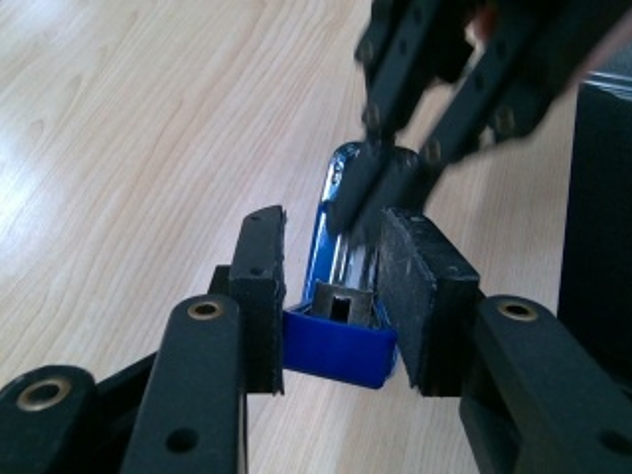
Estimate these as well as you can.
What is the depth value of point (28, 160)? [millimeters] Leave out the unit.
280
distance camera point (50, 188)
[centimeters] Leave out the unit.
26.7
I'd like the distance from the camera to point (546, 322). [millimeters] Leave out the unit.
68
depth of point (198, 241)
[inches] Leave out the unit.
9.6
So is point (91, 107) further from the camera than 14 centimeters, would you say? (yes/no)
yes
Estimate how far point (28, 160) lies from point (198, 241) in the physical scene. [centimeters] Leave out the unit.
14.4
